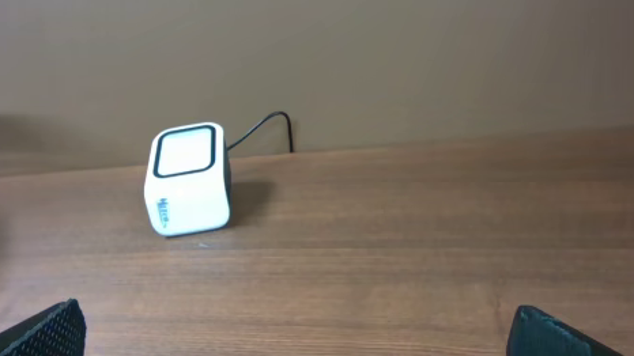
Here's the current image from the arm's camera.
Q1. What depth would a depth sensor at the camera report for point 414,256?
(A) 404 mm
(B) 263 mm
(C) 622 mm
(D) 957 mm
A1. A

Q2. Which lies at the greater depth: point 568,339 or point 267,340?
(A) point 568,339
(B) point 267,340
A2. B

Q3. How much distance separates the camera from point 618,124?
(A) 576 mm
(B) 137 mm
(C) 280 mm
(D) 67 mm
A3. A

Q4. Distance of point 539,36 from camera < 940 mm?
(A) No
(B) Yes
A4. B

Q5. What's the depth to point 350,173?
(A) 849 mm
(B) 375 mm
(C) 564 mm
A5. C

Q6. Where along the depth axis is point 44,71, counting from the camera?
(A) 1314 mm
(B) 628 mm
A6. B

